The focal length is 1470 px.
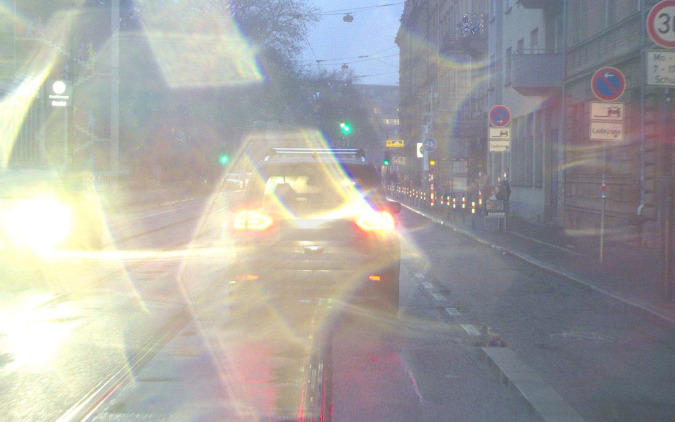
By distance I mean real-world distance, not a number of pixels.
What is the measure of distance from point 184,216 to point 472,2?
530 centimetres

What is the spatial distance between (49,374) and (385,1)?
8.60 metres

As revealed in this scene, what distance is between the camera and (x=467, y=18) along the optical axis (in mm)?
18062

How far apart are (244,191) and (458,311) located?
12.5 feet

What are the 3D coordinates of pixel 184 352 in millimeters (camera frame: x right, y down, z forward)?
(-1517, 1388, 14613)

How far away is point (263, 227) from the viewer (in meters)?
14.9

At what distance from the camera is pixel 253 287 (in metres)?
14.7

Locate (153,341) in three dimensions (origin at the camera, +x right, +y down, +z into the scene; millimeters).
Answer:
(-1807, 1277, 14508)

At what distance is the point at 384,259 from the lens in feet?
48.5

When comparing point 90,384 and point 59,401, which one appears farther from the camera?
point 90,384

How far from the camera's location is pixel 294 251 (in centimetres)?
1473

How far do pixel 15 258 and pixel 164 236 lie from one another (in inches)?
246

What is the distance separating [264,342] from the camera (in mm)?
14802

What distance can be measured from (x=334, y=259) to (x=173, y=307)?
120 inches

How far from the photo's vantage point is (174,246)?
14.6 metres

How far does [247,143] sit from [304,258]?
4.23 feet

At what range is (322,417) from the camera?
14.8 meters

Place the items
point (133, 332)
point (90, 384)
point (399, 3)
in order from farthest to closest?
point (399, 3), point (133, 332), point (90, 384)

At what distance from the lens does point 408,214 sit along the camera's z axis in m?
17.9

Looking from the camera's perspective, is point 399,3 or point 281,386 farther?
point 399,3

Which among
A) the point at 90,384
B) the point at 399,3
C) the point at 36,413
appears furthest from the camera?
the point at 399,3

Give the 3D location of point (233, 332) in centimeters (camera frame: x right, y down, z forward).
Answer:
(-104, 121, 1481)
